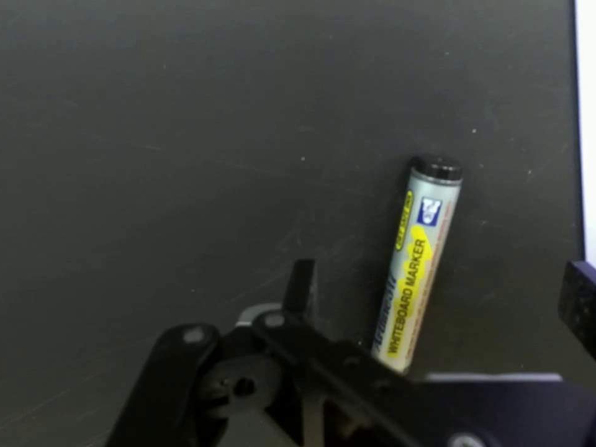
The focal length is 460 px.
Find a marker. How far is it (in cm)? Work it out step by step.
Pixel: (416, 266)
Opposite edges: (391, 260), (435, 269)
Size in the image = sqrt((435 - 391)^2 + (269 - 260)^2) = 45 px
True size ≈ 1.7 cm
Depth = focal length * true size / size in the image = 460 * 1.7 / 45 = 17.4 cm
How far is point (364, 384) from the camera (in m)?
0.086
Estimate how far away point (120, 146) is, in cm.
16.5
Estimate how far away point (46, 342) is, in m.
0.195
